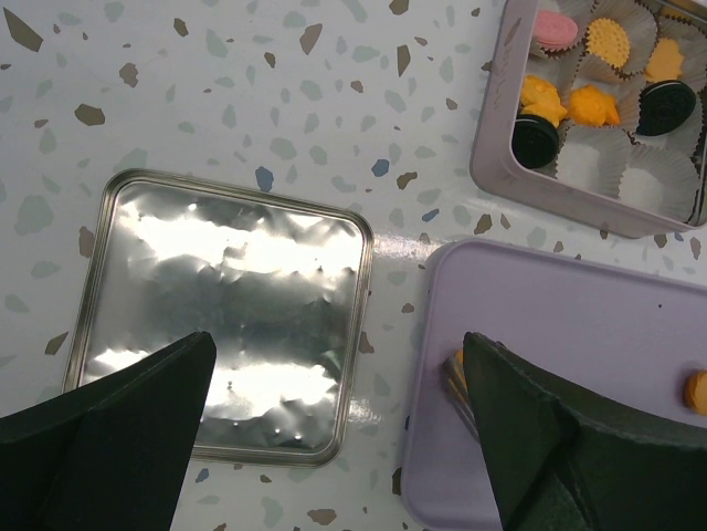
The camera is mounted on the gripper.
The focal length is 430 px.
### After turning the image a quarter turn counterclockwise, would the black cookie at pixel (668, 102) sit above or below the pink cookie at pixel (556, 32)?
Above.

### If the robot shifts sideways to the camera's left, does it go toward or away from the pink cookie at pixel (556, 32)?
Away from.

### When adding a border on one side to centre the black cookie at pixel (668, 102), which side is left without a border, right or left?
Left.

